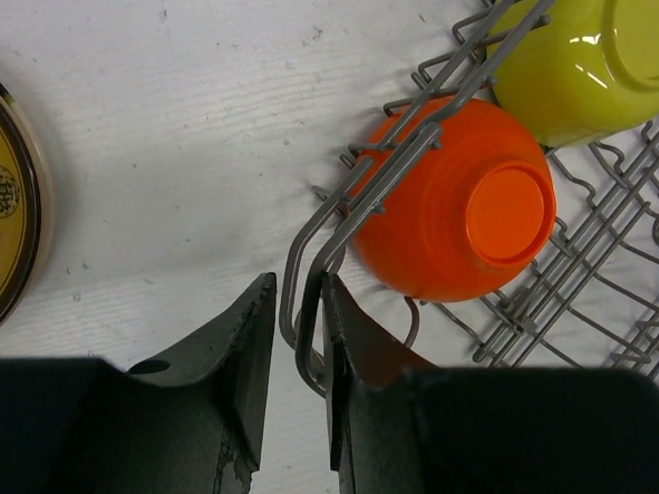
the dish rack at [626, 200] side relative to gripper (left/right) = Right.
remaining end effector advance to the yellow-brown patterned plate at [1, 175] = 0.057 m.
the dish rack at [626, 200] forward distance from tips along the gripper's axis = 0.124 m.
end effector lateral offset to the yellow-brown patterned plate at [1, 175] = Left 0.124 m.
